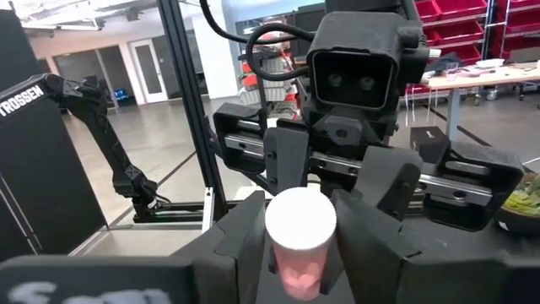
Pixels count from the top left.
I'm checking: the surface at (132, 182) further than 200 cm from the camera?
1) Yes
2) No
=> 2)
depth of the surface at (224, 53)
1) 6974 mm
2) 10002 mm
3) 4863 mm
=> 3)
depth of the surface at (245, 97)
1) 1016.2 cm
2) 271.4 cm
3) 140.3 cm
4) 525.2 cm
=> 2)
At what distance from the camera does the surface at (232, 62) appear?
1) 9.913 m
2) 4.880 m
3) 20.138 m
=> 2)
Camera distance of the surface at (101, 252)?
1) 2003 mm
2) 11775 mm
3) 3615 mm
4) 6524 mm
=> 1)
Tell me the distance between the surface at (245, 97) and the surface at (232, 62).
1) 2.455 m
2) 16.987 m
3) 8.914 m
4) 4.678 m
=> 1)
